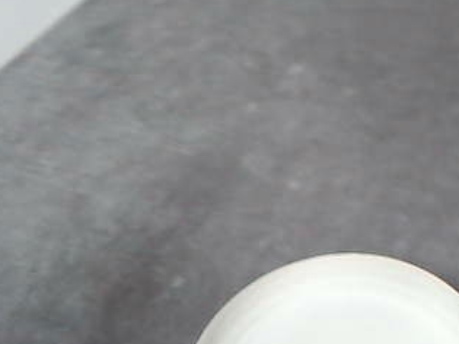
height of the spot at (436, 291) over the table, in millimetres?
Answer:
Around 20 millimetres
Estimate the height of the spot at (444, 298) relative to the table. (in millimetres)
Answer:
Around 19 millimetres
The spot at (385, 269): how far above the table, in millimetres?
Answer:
Around 24 millimetres
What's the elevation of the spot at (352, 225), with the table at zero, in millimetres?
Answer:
Around 0 millimetres
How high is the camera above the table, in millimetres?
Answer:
Around 391 millimetres
